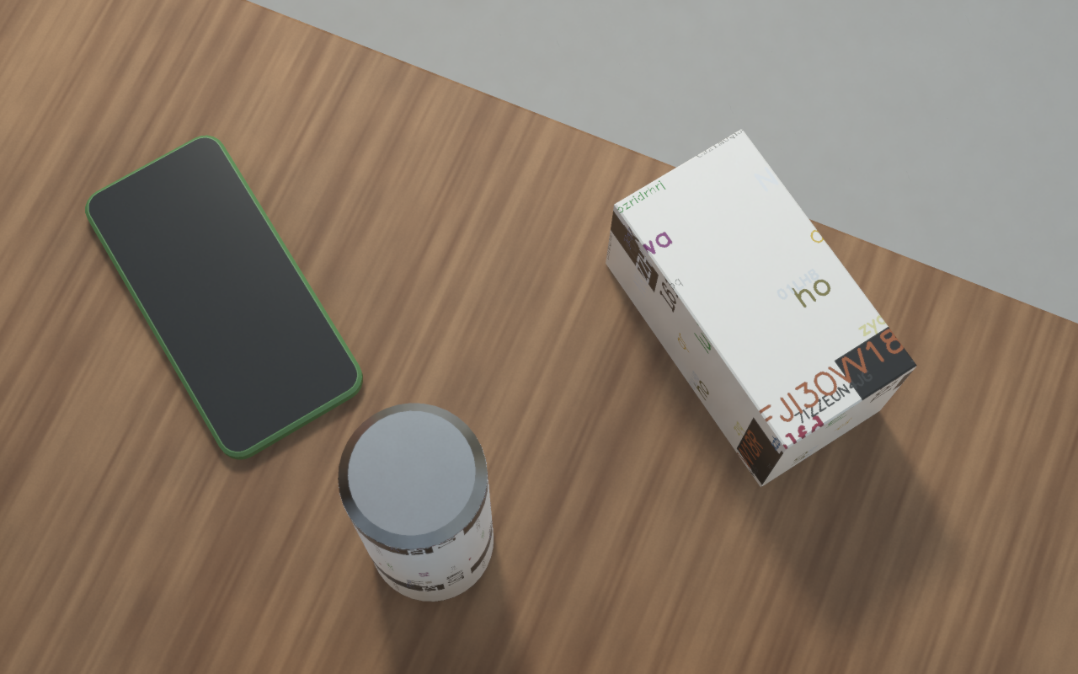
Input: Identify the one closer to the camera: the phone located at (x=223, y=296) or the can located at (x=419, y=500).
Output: Looks like the can.
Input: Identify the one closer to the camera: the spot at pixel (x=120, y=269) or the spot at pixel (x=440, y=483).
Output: Looks like the spot at pixel (x=440, y=483).
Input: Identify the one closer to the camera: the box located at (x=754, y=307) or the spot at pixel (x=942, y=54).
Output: Looks like the box located at (x=754, y=307).
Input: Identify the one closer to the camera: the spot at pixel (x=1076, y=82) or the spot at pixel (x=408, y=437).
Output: Looks like the spot at pixel (x=408, y=437).
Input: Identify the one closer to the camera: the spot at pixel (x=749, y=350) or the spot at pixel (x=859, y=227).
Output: Looks like the spot at pixel (x=749, y=350).
